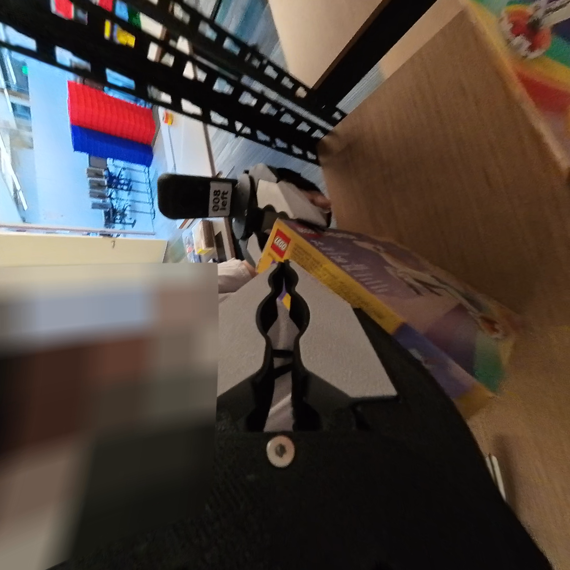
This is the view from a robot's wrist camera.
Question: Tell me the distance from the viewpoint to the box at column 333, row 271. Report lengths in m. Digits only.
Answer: 0.131

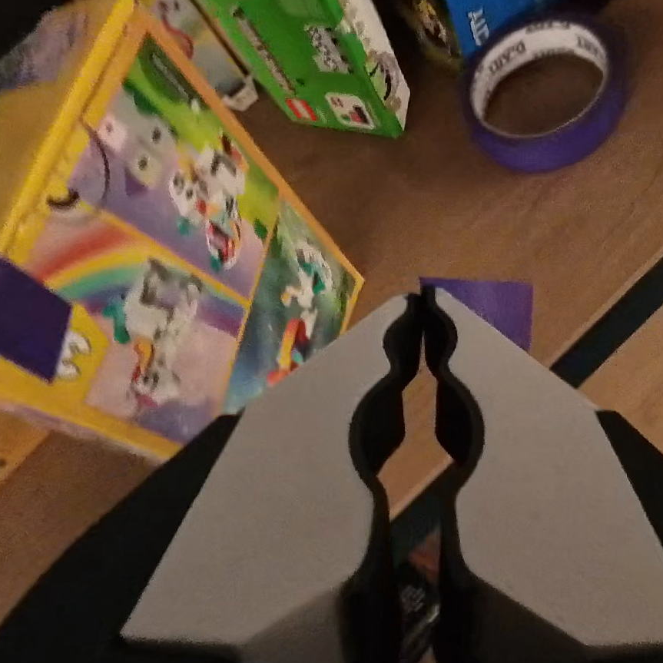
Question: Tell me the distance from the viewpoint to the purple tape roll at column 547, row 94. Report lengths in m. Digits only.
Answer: 0.380

